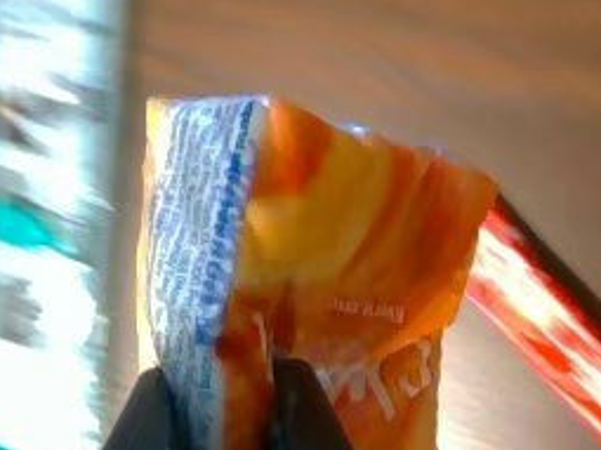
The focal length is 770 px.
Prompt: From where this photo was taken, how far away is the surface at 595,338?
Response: About 308mm

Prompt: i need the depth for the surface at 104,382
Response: About 368mm

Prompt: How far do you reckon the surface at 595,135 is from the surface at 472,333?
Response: About 91mm

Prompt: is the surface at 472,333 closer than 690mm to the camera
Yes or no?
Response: Yes

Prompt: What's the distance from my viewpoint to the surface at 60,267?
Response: About 349mm

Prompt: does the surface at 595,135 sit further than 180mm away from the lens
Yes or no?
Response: Yes

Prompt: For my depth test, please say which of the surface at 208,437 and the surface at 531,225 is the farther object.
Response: The surface at 531,225

